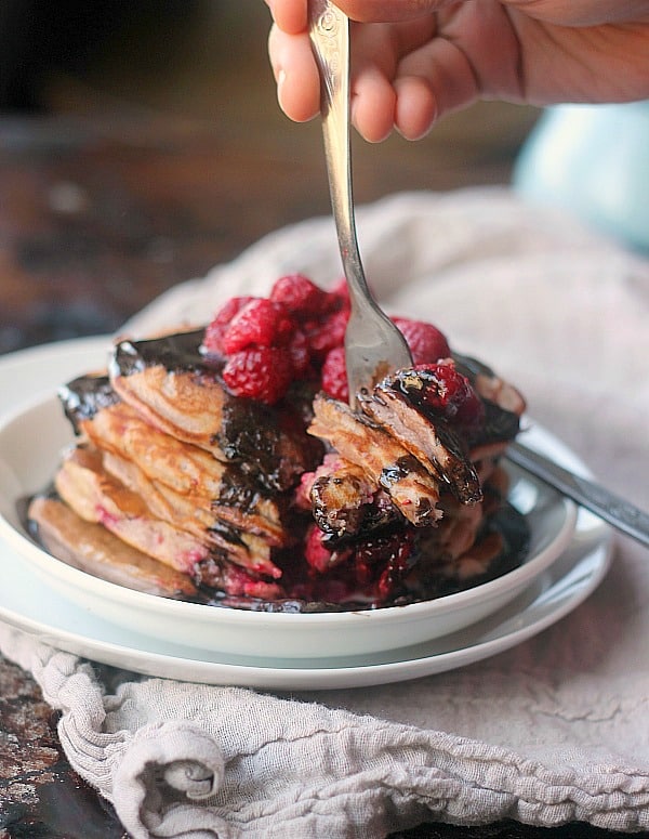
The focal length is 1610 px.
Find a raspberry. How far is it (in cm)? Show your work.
Location: (259, 326)
Edges: (222, 338), (290, 316)
Apparent size = sqrt((290 - 222)**2 + (338 - 316)**2) = 71 px
True size ~ 2.0 cm
Distance from the camera = focal length * true size / apparent size = 1610 * 2.0 / 71 = 45.4 cm
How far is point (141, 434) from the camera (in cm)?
45.6
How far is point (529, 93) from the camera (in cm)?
54.5
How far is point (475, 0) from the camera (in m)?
0.525
